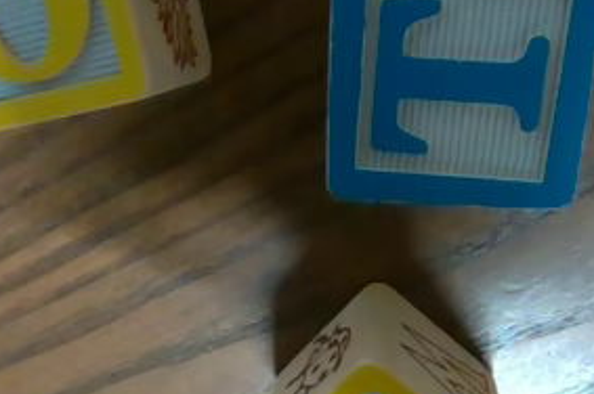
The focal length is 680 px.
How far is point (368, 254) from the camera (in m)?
0.120
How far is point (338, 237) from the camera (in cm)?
11.9
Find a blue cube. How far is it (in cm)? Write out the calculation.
Location: (464, 13)
Edges: (329, 68), (592, 76)
Apparent span = √((592 - 329)² + (76 - 68)²) = 263 px
Real span ≈ 3.0 cm
Depth = focal length · real span / apparent span = 680 · 3.0 / 263 = 7.8 cm
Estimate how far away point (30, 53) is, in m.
0.085
